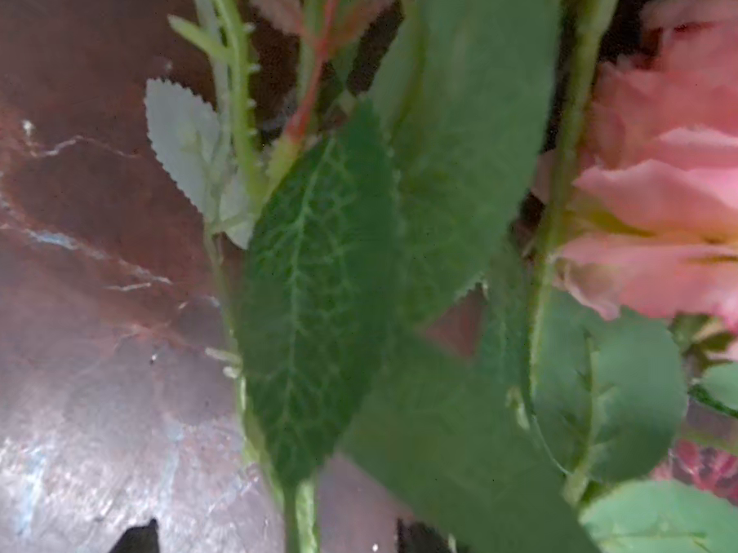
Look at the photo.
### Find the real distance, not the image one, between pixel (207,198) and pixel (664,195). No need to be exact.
8 cm

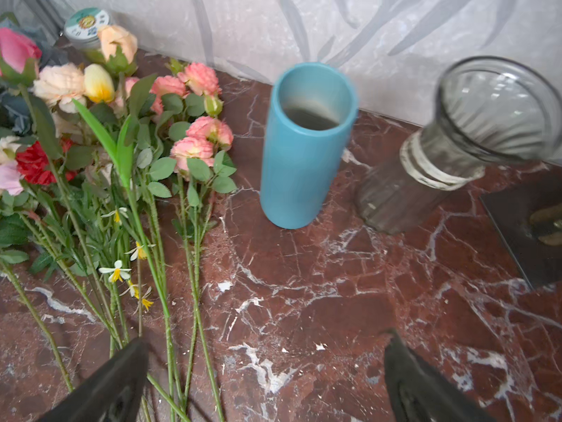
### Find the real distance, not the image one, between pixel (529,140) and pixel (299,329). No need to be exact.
31 cm

